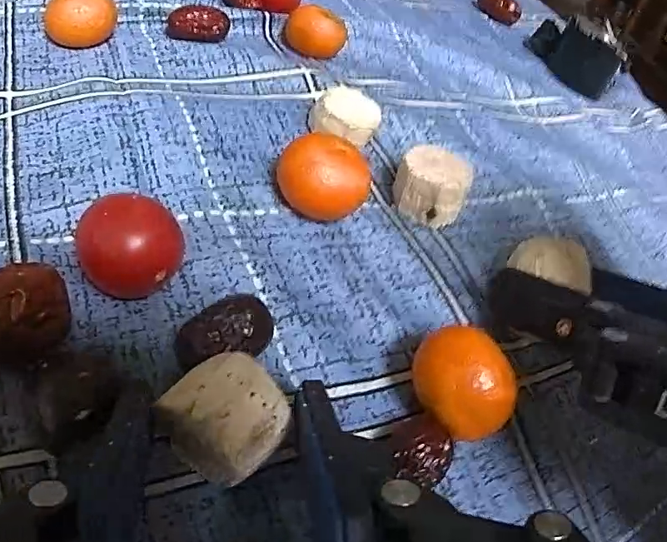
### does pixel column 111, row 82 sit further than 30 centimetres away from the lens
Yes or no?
No.

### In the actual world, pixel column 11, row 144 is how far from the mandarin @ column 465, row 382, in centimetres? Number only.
17.5

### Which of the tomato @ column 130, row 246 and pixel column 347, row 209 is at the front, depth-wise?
tomato @ column 130, row 246

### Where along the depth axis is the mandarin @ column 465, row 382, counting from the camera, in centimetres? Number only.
13.4

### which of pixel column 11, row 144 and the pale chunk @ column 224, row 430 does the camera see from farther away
pixel column 11, row 144

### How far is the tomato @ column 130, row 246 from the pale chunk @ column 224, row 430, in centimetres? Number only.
5.8

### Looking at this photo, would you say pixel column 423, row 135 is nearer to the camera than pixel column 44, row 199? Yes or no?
No.

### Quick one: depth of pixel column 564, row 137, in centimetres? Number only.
30.9

